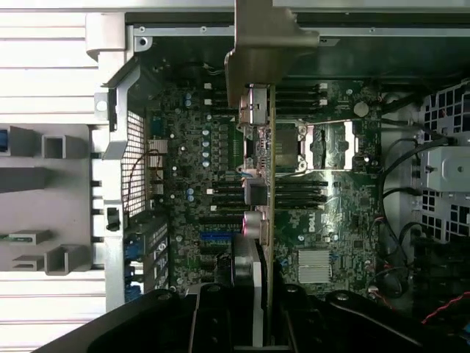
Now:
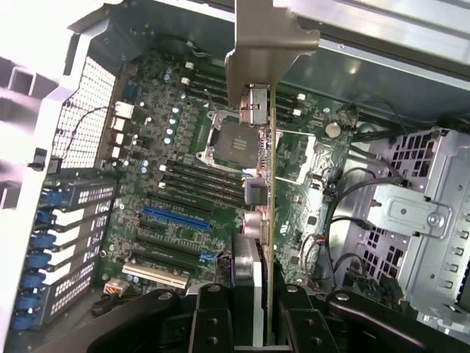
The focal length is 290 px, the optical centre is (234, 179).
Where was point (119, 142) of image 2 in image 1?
[160, 178]
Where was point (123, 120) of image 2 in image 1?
[159, 157]
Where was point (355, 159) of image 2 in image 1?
[388, 130]
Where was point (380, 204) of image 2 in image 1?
[436, 169]
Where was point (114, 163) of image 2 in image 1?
[161, 200]
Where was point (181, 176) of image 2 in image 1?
[228, 194]
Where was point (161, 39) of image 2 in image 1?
[180, 69]
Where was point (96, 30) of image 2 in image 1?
[129, 80]
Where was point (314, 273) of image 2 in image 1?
[380, 251]
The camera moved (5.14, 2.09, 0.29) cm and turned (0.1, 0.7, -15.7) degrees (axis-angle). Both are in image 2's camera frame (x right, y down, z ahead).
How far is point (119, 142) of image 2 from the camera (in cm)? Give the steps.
Match in image 1: (160, 178)
Lens distortion: small
With the camera's turn undone = (160, 178) rotated by (-0.1, -0.7, 15.7) degrees = (159, 158)
Parallax in x = 159 - 119 = 40 px
Pixels from centre = 159 - 234 = -75 px
Depth = (focal length × move right - pixels from centre × move ahead) / parallax = (290 × 5.14 - (-75) × 0.29) / 40 = (1490.6 - (-21.75)) / 40 = 1512.35 / 40 = 37.8 cm
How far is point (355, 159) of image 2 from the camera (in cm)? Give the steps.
Match in image 1: (388, 130)
Lens distortion: small
With the camera's turn undone = (388, 130) rotated by (-0.1, -0.7, 15.7) degrees = (391, 174)
Parallax in x = 391 - 355 = 36 px
Pixels from centre = 391 - 234 = 157 px
Depth = (focal length × move right - pixels from centre × move ahead) / parallax = (290 × 5.14 - 157 × 0.29) / 36 = (1490.6 - 45.53) / 36 = 1445.07 / 36 = 40.1 cm
